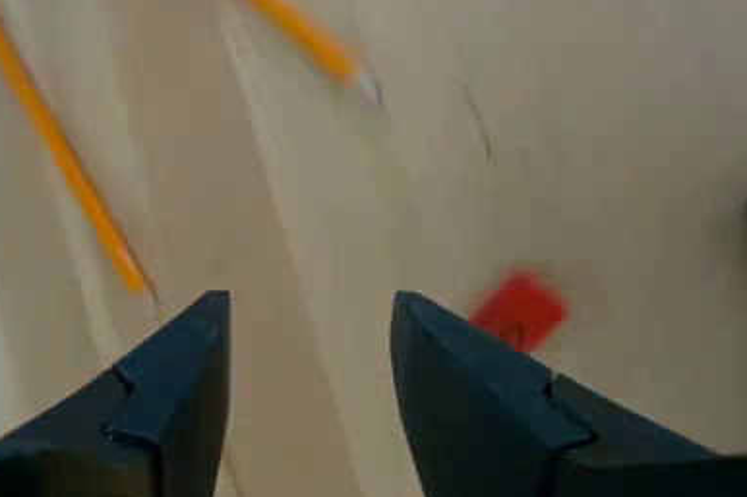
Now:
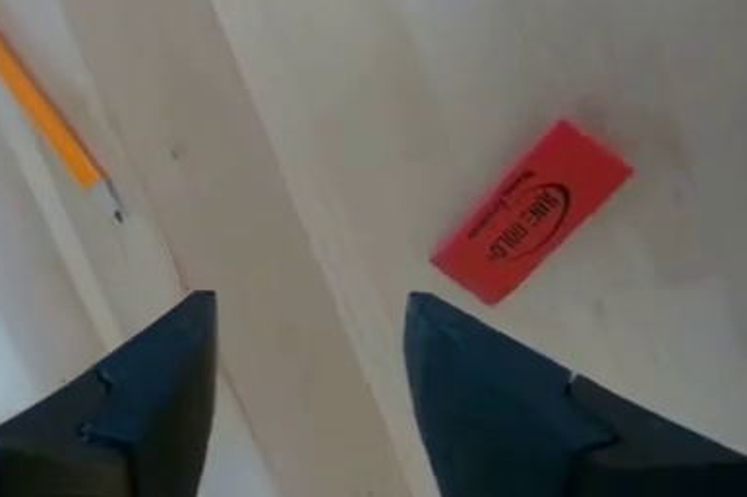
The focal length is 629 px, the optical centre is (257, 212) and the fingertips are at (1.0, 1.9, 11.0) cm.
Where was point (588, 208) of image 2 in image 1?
[536, 339]
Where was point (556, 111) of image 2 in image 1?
[514, 262]
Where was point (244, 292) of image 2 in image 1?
[256, 388]
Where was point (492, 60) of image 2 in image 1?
[469, 222]
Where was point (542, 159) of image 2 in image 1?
[504, 297]
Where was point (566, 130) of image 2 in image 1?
[521, 273]
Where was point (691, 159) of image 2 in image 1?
[611, 308]
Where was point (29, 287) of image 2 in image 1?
[59, 376]
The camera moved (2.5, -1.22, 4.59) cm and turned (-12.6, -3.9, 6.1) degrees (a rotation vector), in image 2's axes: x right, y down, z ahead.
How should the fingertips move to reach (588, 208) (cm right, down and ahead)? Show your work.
In image 1: (536, 339)
Lens distortion: small
Without the rotation = (536, 339) rotated by (12.6, 3.9, -6.1) degrees = (589, 168)
Parallax in y = 168 - 208 = -40 px
Pixels from centre = 168 - 212 = -44 px
Depth = (focal length * move down - pixels from centre * move ahead) / parallax = (629 * (-1.22) - (-44) * 4.59) / (-40) = (-767.38 - (-201.96)) / (-40) = -565.42 / (-40) = 14.1 cm
Right of the camera = (x - centre x) * depth / focal length = (588 - 257) * 14.1 / 629 = 7.4 cm
Down from the camera = (y - centre y) * depth / focal length = (208 - 212) * 14.1 / 629 = -0.1 cm
From the fingertips = (right, down, depth) - fingertips = (7.4, -0.1, 14.1) - (1.0, 1.9, 11.0) = (6.4, -2.0, 3.1) cm
Would the fingertips close on that exact spot? no
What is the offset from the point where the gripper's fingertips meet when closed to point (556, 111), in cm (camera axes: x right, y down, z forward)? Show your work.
In image 1: (514, 262)
Lens distortion: small, but the point shifts too little to triangulate reliably
Depth by eye ≈ 14.8 cm
Right of the camera = (x - centre x) * depth / focal length = (556 - 257) * 14.8 / 629 = 7.0 cm
Down from the camera = (y - centre y) * depth / focal length = (111 - 212) * 14.8 / 629 = -2.4 cm
From the fingertips = (right, down, depth) - fingertips = (7.0, -2.4, 14.8) - (1.0, 1.9, 11.0) = (6.0, -4.3, 3.8) cm
Would the fingertips close on that exact spot? no
